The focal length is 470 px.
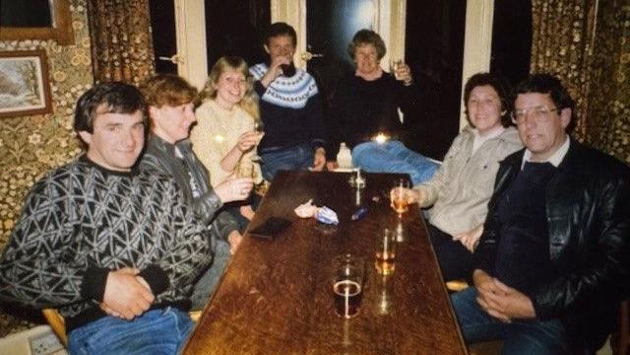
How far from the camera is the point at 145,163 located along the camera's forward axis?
8.27 feet

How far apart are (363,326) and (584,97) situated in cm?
329

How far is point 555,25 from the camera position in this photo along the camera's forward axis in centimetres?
378

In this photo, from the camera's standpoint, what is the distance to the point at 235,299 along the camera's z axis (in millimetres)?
1715

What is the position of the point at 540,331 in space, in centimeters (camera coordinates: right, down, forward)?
(99, 67, 206)

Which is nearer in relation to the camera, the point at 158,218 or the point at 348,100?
the point at 158,218

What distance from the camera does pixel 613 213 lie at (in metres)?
2.10

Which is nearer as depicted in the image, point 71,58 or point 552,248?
point 552,248

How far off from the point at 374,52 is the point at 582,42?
1697 mm

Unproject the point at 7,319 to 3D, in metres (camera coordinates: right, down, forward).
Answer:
(-2.16, 0.99, 3.31)

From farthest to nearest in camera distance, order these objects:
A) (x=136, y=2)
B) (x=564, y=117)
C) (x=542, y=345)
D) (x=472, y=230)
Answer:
(x=136, y=2) → (x=472, y=230) → (x=564, y=117) → (x=542, y=345)

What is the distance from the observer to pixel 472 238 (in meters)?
2.91

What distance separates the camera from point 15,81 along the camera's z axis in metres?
3.04

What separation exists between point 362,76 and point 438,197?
5.55 ft

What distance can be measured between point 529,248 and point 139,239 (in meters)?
1.87

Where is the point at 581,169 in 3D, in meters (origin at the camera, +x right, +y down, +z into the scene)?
(1.26, -0.04, 2.22)

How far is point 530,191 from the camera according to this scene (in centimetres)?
243

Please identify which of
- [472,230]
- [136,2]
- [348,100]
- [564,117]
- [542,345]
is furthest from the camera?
[348,100]

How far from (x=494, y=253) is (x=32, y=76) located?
308cm

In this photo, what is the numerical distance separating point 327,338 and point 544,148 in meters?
1.58

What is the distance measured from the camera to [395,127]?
178 inches

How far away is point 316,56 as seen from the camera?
5.01 meters

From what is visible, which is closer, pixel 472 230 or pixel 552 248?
pixel 552 248
